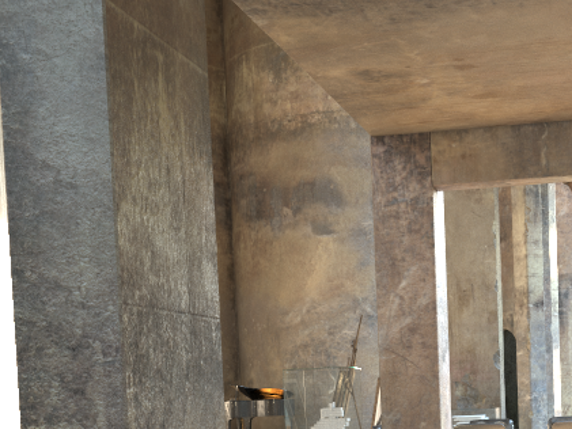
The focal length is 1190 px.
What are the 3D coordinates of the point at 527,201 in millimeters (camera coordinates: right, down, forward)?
(3578, -206, 17926)

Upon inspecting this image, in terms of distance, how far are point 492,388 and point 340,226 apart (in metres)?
8.43

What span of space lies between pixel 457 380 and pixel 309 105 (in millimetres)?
9706

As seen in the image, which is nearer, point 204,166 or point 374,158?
point 204,166

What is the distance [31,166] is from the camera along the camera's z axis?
477 cm

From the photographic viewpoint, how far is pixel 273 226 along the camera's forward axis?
26.9 metres

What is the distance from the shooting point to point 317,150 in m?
26.7

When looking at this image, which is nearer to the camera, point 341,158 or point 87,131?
point 87,131

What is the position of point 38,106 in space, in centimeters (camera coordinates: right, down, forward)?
(-92, -38, 479)

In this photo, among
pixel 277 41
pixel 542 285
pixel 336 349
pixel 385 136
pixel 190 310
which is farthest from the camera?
pixel 336 349

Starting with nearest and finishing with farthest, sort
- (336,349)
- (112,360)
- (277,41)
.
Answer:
(112,360) < (277,41) < (336,349)

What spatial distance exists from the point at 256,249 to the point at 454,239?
8.88 m

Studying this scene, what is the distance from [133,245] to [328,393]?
39413 mm

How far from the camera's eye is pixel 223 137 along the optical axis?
2912 centimetres

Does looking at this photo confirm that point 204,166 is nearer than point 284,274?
Yes

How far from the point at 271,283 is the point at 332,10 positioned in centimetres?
1853

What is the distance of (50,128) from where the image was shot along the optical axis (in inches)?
188

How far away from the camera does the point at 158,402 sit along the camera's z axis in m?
4.84

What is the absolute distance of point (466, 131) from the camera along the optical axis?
12.1m

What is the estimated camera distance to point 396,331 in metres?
12.1

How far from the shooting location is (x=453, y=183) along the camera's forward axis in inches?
477

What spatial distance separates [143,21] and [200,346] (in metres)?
1.36

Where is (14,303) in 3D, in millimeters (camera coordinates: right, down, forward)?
(-1038, 346, 4719)
